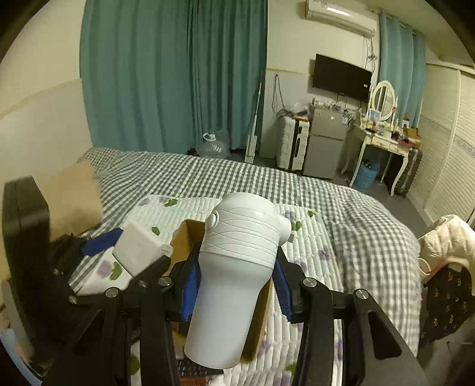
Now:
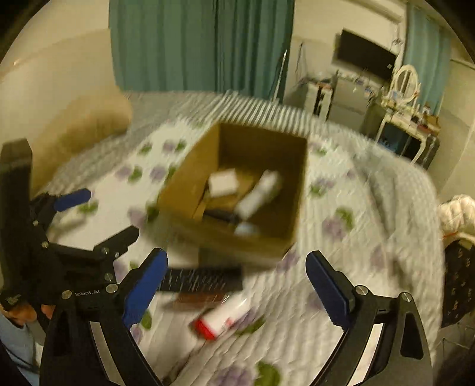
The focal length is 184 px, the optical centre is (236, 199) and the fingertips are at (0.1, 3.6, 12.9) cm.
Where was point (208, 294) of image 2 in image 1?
[194, 378]
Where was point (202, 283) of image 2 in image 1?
[188, 370]
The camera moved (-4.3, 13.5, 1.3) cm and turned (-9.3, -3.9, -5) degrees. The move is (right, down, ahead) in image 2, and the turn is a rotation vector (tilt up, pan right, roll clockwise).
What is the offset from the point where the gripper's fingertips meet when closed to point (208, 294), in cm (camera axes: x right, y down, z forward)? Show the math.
In image 1: (194, 378)
Lens distortion: too large to triangulate
Estimated depth ≈ 23.9 cm
Right of the camera ≈ -4.1 cm
Down from the camera ≈ 13.8 cm
From the fingertips = (right, down, depth) - fingertips = (-4.1, 13.8, 23.9) - (0.1, 3.6, 12.9) = (-4.2, 10.2, 11.0) cm
Between the fingers? no
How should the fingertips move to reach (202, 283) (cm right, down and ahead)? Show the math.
In image 1: (188, 370)
Lens distortion: too large to triangulate
Estimated depth ≈ 25.0 cm
Right of the camera ≈ -5.2 cm
Down from the camera ≈ 12.4 cm
From the fingertips = (right, down, depth) - fingertips = (-5.2, 12.4, 25.0) - (0.1, 3.6, 12.9) = (-5.3, 8.8, 12.1) cm
Between the fingers? no
